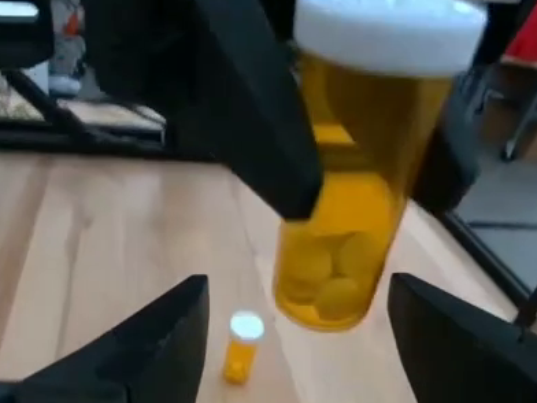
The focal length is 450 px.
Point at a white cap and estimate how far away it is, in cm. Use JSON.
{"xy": [385, 26], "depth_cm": 5.7}
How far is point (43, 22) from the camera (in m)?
0.126
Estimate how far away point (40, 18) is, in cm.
12.5
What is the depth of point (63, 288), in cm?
41.1
